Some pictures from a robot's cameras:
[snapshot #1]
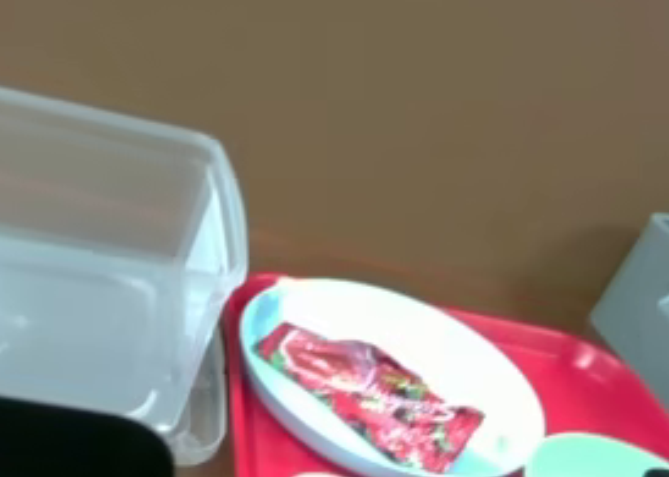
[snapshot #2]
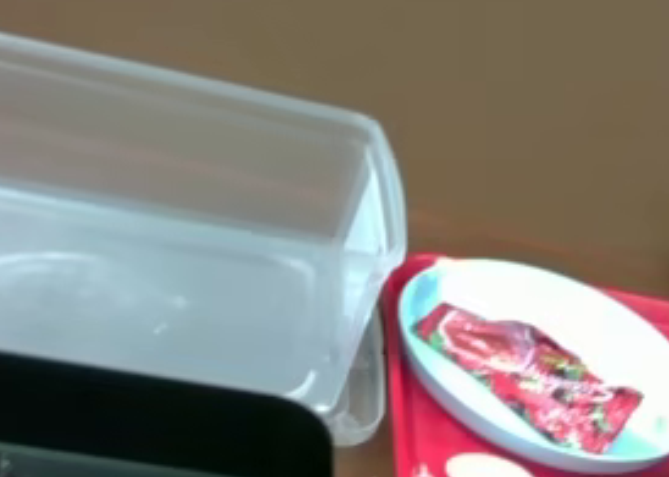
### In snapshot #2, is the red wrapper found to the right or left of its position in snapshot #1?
right

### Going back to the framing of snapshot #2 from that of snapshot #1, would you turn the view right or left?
left

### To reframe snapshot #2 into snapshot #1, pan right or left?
right

